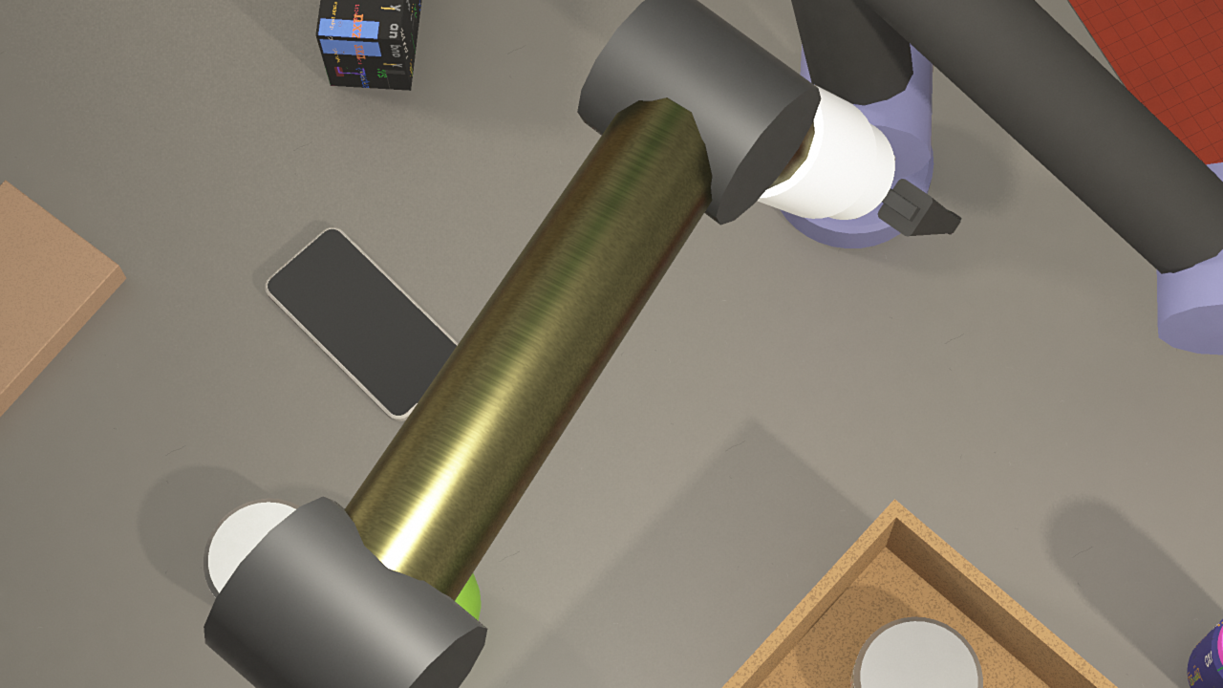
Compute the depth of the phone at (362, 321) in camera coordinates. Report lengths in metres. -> around 1.59 m
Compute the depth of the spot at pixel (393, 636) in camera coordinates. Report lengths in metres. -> around 0.87 m
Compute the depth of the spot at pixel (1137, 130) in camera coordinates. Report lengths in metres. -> around 1.34 m
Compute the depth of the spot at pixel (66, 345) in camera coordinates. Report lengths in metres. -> around 1.59 m
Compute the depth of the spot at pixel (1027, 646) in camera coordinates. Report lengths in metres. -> around 1.46 m
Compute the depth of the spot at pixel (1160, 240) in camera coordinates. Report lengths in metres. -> around 1.38 m
